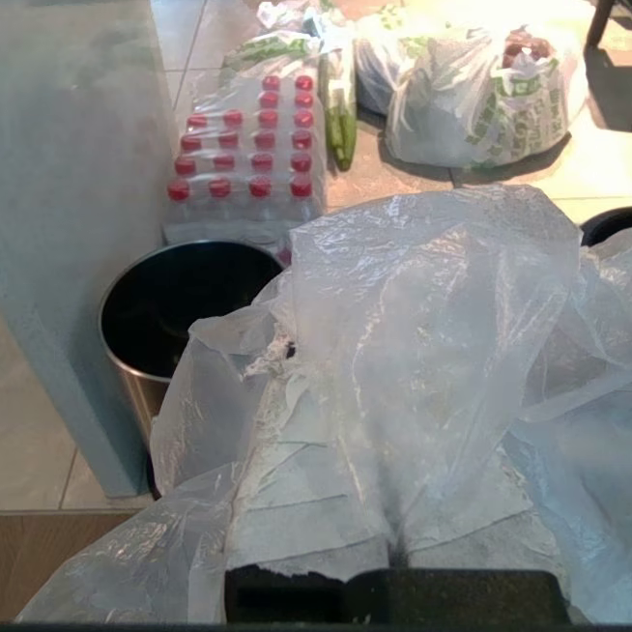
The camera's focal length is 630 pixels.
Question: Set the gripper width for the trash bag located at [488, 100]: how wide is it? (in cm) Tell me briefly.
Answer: 25.5 centimeters wide.

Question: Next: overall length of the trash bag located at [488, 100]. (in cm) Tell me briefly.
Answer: Around 38.1 centimeters long.

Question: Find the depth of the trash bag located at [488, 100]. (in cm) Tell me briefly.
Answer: 116.7 centimeters from the camera.

